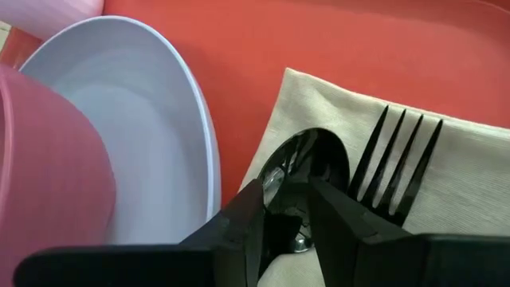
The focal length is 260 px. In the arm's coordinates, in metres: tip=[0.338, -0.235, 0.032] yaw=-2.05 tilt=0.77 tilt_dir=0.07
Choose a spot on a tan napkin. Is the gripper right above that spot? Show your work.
Tan napkin: at (471, 183)
Spot straight below the gripper: (296, 191)
Error right in the picture ≈ 0.067 m
Error up in the picture ≈ 0.001 m
Picture right, in the arm's axes = (cos(yaw), sin(yaw)) = (cos(-2.05), sin(-2.05)) = (-0.461, -0.887)
Picture up, in the arm's axes = (-sin(yaw), cos(yaw)) = (0.887, -0.461)
Move = error right × picture right + error up × picture up = 0.067 × (-0.461, -0.887) + 0.001 × (0.887, -0.461) = (-0.030, -0.060) m
New position = tip + move = (0.338, -0.235) + (-0.030, -0.060) = (0.308, -0.295) m
Distance to move = √((-0.030)² + (-0.060)²) = 0.067 m
Lined up (within 0.02 m)? 0.067 ≥ 0.02, so no
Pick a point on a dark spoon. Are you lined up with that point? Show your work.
Dark spoon: at (307, 159)
Spot straight below the gripper: (296, 191)
Error right in the picture ≈ 0.006 m
Error up in the picture ≈ 0.015 m
Picture right, in the arm's axes = (cos(yaw), sin(yaw)) = (cos(-2.05), sin(-2.05)) = (-0.461, -0.887)
Picture up, in the arm's axes = (-sin(yaw), cos(yaw)) = (0.887, -0.461)
Move = error right × picture right + error up × picture up = 0.006 × (-0.461, -0.887) + 0.015 × (0.887, -0.461) = (0.011, -0.012) m
New position = tip + move = (0.338, -0.235) + (0.011, -0.012) = (0.349, -0.247) m
Distance to move = √(0.011² + (-0.012)²) = 0.016 m
Lined up (within 0.02 m)? 0.016 < 0.02, so yes
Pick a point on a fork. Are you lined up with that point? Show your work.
Fork: at (390, 196)
Spot straight below the gripper: (296, 191)
Error right in the picture ≈ 0.039 m
Error up in the picture ≈ -0.003 m
Picture right, in the arm's axes = (cos(yaw), sin(yaw)) = (cos(-2.05), sin(-2.05)) = (-0.461, -0.887)
Picture up, in the arm's axes = (-sin(yaw), cos(yaw)) = (0.887, -0.461)
Move = error right × picture right + error up × picture up = 0.039 × (-0.461, -0.887) + (-0.003) × (0.887, -0.461) = (-0.021, -0.033) m
New position = tip + move = (0.338, -0.235) + (-0.021, -0.033) = (0.317, -0.268) m
Distance to move = √((-0.021)² + (-0.033)²) = 0.039 m
Lined up (within 0.02 m)? 0.039 ≥ 0.02, so no
